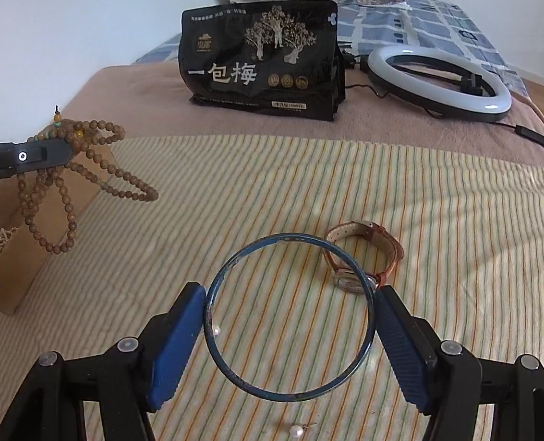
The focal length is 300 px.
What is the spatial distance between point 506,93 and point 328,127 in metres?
0.31

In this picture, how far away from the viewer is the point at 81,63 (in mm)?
546

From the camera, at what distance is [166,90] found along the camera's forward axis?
485 mm

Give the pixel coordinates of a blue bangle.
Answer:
[235, 273]

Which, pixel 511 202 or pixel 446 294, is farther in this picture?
pixel 511 202

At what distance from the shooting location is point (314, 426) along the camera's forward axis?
16.3 centimetres

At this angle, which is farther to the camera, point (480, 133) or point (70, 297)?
point (480, 133)

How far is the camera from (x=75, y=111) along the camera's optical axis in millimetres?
504

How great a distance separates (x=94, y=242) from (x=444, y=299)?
34.3 cm

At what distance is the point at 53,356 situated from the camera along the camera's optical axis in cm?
6.0

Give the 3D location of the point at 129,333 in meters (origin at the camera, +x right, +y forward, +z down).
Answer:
(-0.121, 0.217, 0.096)

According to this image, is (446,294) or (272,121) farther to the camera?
(272,121)

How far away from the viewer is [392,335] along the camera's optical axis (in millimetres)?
85

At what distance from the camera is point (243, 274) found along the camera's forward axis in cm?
23.9

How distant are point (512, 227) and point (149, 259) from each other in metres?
0.35

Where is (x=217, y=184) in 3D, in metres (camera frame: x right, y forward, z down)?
(-0.058, 0.307, -0.038)

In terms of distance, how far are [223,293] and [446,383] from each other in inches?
7.77

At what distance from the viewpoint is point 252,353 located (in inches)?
7.87

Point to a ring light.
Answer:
(437, 87)
